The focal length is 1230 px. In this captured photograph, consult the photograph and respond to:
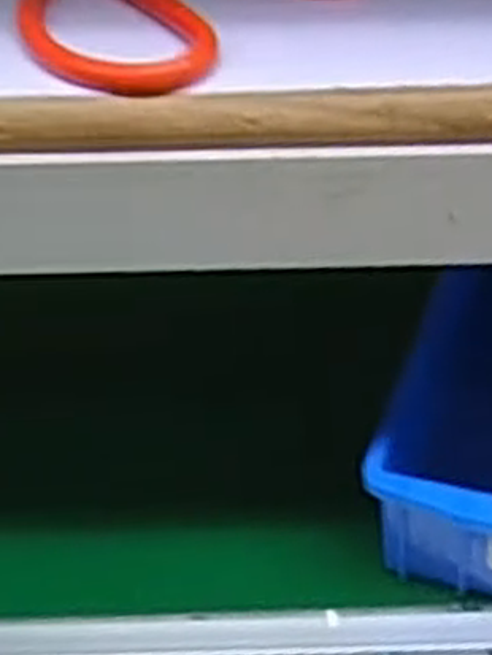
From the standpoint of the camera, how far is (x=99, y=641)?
0.468 m

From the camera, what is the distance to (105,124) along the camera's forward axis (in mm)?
307

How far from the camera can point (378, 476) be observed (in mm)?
424

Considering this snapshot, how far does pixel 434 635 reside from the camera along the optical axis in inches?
17.85

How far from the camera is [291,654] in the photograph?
45.3 centimetres

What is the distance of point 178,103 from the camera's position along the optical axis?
306 millimetres

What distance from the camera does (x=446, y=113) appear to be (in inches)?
11.91

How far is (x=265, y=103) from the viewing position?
0.305m

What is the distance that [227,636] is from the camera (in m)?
0.462
